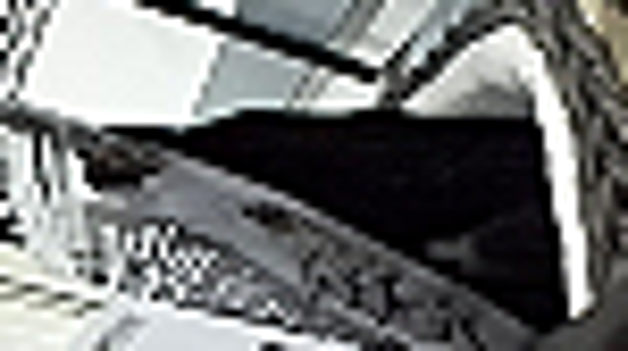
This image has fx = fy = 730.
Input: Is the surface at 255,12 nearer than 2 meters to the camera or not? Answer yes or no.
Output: yes
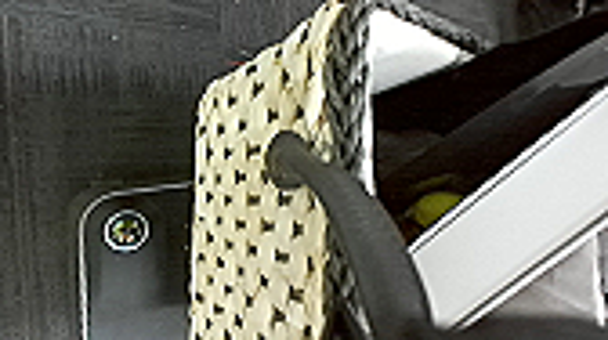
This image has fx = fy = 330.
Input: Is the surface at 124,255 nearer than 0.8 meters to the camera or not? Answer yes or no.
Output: yes
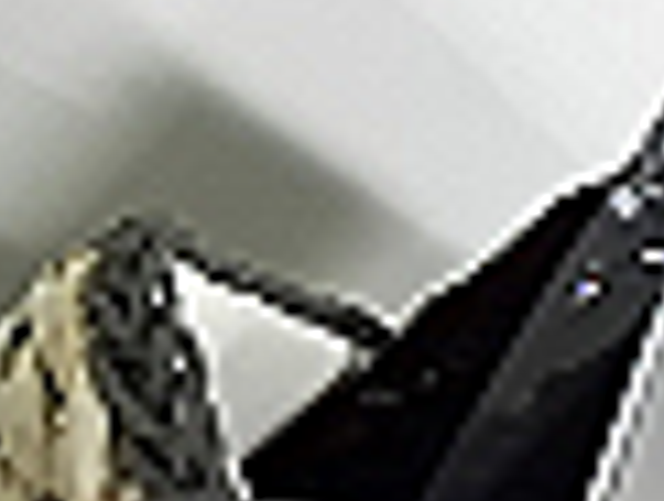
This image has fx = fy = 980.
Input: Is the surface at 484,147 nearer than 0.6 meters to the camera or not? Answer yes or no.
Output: yes
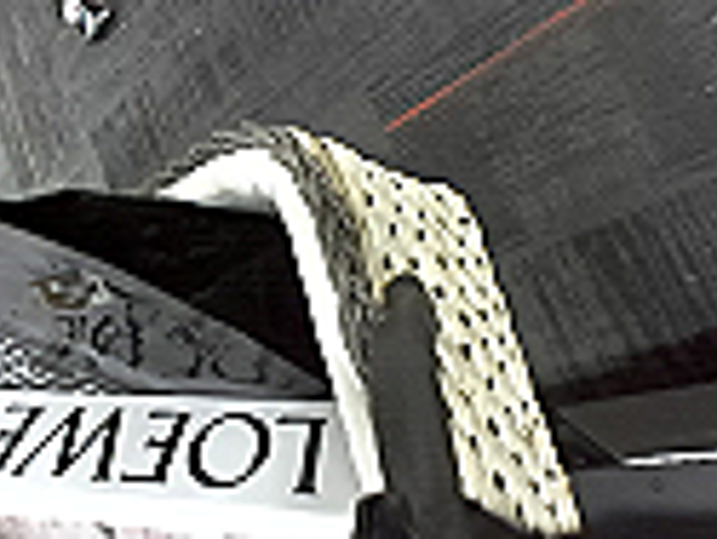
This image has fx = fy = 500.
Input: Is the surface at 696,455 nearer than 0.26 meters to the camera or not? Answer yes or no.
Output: no
